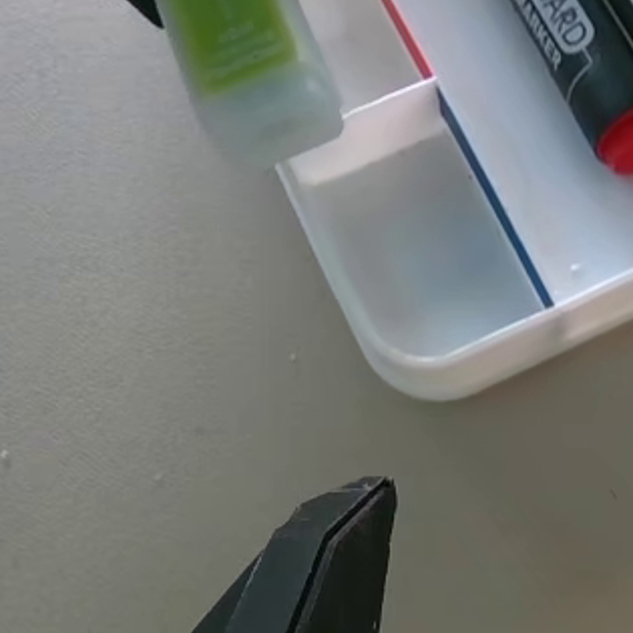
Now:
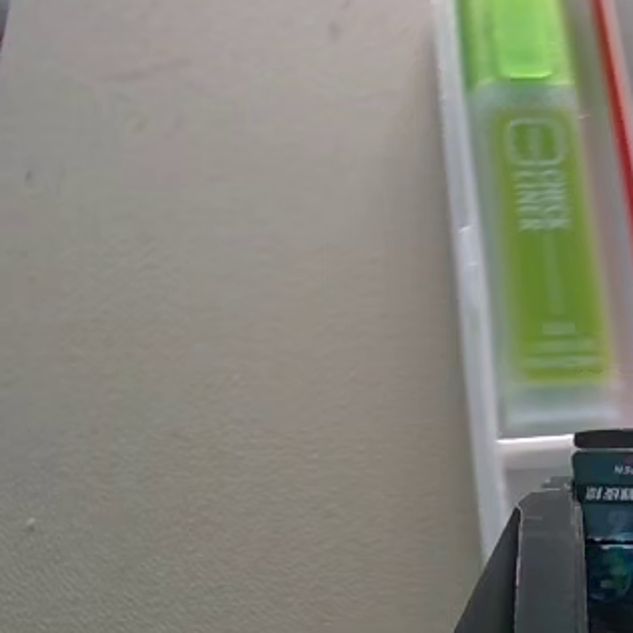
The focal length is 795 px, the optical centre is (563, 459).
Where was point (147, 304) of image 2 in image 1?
out of view
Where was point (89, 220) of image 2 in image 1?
out of view
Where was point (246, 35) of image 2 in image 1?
out of view
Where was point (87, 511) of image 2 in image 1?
out of view
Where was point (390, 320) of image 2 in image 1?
[179, 105]
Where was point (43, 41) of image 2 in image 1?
out of view
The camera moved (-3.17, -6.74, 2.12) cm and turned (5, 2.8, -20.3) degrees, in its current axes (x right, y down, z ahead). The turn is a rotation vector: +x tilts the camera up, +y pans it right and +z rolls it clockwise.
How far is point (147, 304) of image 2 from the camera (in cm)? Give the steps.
In image 1: out of view, so can't triangulate
Depth by eye ≈ 16.4 cm
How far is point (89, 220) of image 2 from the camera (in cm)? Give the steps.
In image 1: out of view, so can't triangulate
Depth by eye ≈ 16.8 cm
